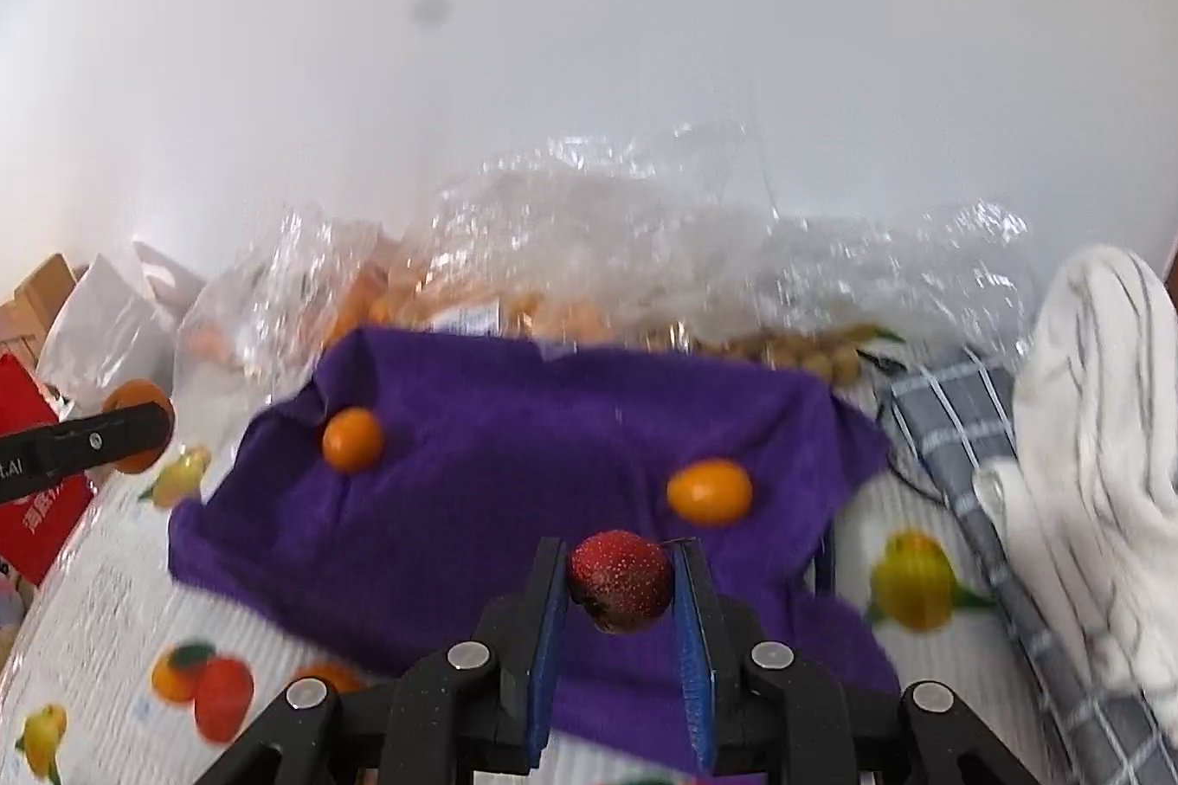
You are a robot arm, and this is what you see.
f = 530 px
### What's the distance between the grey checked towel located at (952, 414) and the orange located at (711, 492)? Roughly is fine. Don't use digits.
One hundred fifty-six millimetres

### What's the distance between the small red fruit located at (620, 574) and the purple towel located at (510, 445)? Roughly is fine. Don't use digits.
Two hundred seventeen millimetres

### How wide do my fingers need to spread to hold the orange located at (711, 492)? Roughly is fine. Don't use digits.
Forty-three millimetres

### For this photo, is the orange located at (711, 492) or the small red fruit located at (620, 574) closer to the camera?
The small red fruit

